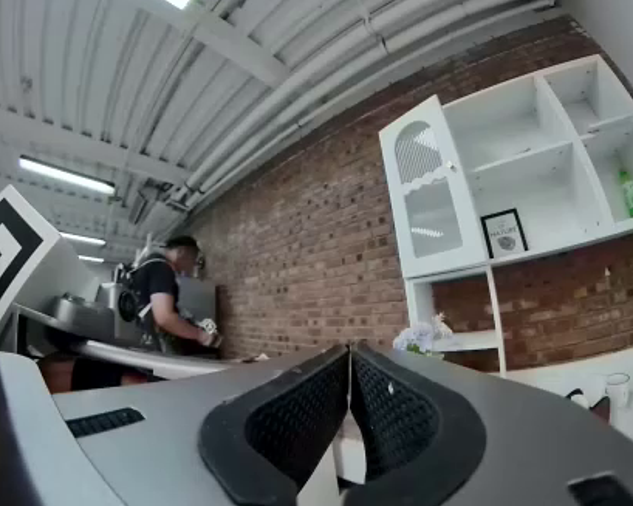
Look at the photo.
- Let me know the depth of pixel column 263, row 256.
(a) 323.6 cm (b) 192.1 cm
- (b)
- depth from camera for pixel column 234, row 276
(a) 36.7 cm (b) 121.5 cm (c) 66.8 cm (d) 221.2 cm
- (d)
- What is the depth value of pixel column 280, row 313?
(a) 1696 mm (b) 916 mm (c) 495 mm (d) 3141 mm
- (a)
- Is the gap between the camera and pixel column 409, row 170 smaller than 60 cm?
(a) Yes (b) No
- (b)
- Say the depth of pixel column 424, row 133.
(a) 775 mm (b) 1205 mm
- (a)
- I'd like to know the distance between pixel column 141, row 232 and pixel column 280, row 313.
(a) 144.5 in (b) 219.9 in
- (a)
